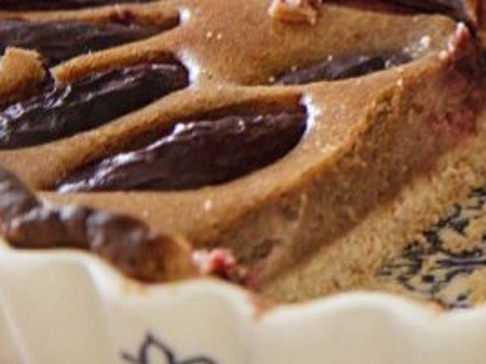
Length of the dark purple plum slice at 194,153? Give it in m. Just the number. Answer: 0.052
